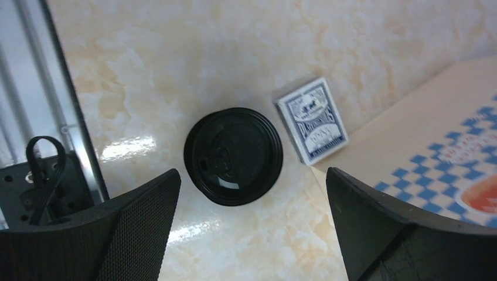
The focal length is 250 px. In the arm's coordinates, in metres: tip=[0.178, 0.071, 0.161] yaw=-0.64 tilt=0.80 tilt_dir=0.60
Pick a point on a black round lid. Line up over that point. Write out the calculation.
Black round lid: pixel (233, 149)
Where the gripper would land: (218, 148)
Offset right in the image ≈ 0.015 m
Offset up in the image ≈ -0.001 m
Image right, in the arm's axes = (cos(yaw), sin(yaw)) = (cos(-0.64), sin(-0.64)) = (0.802, -0.597)
Image up, in the arm's axes = (-sin(yaw), cos(yaw)) = (0.597, 0.802)
Move = offset right * image right + offset up * image up = 0.015 * (0.802, -0.597) + (-0.001) * (0.597, 0.802) = (0.011, -0.010) m
New position = tip + move = (0.178, 0.071) + (0.011, -0.010) = (0.189, 0.061) m
Length of the move = sqrt(0.011^2 + (-0.010)^2) = 0.015 m
Lined up already (within 0.02 m)? 0.015 < 0.02, so yes
